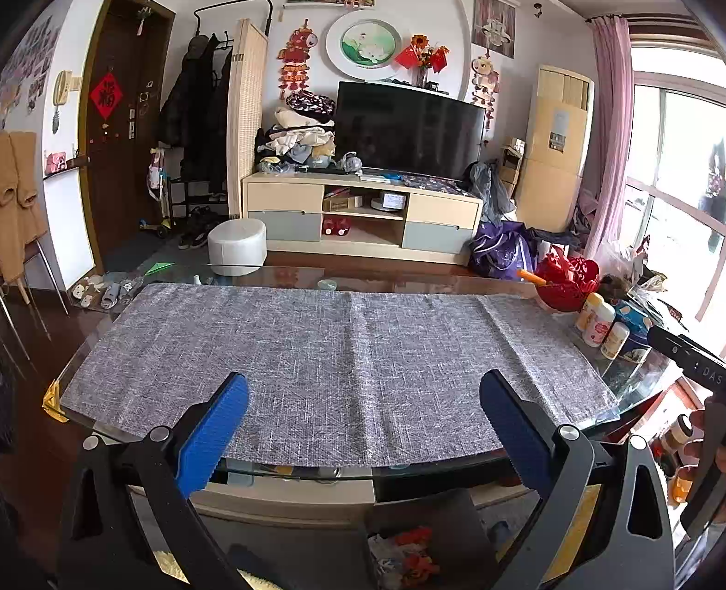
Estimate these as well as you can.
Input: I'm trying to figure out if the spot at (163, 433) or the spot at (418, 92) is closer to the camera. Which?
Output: the spot at (163, 433)
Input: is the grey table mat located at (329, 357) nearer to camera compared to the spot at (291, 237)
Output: yep
